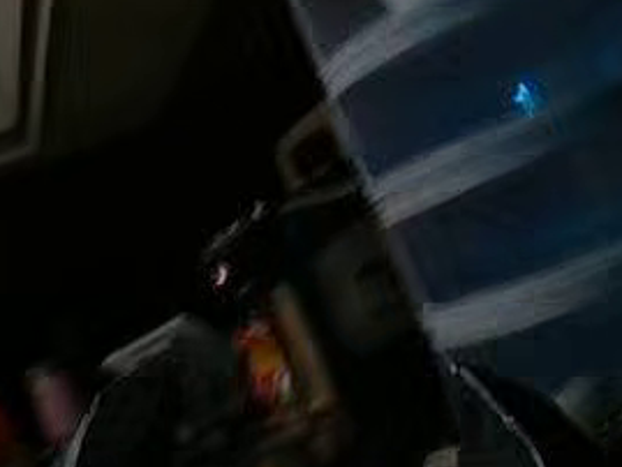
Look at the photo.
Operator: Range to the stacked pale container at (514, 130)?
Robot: About 0.644 m.
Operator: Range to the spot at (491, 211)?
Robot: About 0.641 m.
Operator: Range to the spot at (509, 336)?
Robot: About 0.644 m.
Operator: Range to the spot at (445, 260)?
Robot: About 0.658 m.
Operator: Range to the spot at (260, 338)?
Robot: About 1.203 m.
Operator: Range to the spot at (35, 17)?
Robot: About 1.153 m.
